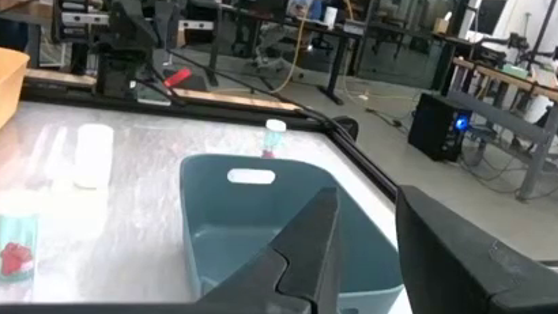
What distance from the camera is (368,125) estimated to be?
13.232 feet

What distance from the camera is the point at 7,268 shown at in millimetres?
339

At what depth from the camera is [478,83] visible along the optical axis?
152.43 inches

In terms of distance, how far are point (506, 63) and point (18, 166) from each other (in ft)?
12.37

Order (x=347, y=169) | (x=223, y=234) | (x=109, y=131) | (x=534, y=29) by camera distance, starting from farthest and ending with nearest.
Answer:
(x=534, y=29), (x=347, y=169), (x=109, y=131), (x=223, y=234)

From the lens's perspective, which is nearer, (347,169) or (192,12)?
(192,12)

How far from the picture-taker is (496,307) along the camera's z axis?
55mm

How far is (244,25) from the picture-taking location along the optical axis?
178.64 inches

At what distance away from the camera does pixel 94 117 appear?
2.211 feet

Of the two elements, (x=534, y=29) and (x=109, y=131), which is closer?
(x=109, y=131)

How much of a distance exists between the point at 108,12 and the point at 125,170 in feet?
0.60

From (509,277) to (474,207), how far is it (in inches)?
114.42

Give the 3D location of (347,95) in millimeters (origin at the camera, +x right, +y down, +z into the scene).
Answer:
(769, -681, 4844)

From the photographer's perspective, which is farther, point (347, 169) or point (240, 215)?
point (347, 169)

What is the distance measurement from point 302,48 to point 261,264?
4803mm

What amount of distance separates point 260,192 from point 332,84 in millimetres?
4422

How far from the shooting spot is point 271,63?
4.68 m

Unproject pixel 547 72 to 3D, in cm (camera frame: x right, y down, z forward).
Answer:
(206.7, -64.7, 315.2)

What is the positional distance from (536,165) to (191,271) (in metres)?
3.14

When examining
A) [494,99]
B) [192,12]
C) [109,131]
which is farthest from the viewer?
[494,99]

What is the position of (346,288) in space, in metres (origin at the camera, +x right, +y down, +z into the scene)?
(0.057, 0.110, 0.370)

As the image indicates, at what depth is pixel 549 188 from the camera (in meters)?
3.23

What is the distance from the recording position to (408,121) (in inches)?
169.77
